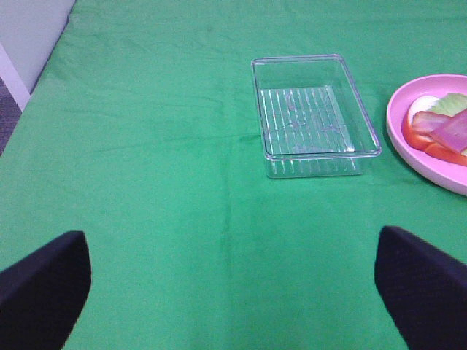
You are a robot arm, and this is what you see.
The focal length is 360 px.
the plate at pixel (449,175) forward offset from the fingertips along the approach axis ... 30 centimeters.
the plate left/right of gripper ... Right.
